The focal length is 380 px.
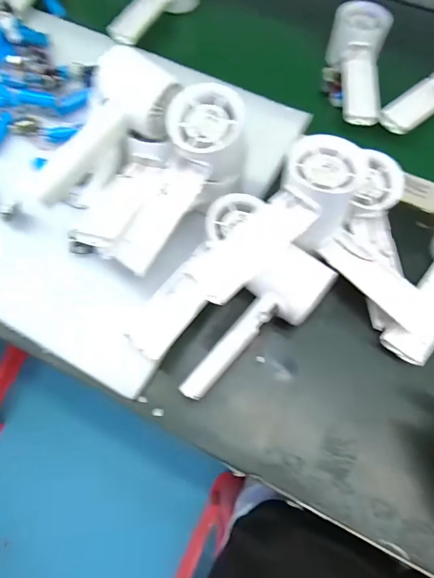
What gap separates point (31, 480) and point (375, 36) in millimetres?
1289

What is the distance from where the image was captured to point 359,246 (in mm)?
339

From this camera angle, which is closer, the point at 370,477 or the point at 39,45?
the point at 370,477

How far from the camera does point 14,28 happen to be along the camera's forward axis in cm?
44.0

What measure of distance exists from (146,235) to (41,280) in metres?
0.376

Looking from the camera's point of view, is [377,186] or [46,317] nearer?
[377,186]

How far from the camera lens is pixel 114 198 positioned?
1.145 ft

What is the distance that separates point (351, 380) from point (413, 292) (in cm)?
9.3

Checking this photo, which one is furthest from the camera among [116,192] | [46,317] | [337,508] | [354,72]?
[46,317]

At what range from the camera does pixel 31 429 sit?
3.575 ft

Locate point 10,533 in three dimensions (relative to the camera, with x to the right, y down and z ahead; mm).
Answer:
(-568, 671, 1044)

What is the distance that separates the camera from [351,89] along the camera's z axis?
0.427 meters

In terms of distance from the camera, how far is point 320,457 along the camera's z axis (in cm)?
30.7

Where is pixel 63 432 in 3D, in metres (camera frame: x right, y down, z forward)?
(-0.453, 0.422, 1.121)

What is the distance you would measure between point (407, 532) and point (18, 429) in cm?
108.4

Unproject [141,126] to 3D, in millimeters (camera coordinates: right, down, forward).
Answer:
(-65, -139, 325)

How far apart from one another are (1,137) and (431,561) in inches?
21.81

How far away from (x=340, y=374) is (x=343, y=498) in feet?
0.322

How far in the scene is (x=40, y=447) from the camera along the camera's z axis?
110.3 centimetres

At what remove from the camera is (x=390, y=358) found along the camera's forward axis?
0.342 meters

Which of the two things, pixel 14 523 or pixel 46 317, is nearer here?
pixel 46 317

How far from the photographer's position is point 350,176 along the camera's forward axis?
0.936ft

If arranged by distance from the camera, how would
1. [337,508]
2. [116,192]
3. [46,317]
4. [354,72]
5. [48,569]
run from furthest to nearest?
1. [48,569]
2. [46,317]
3. [354,72]
4. [116,192]
5. [337,508]
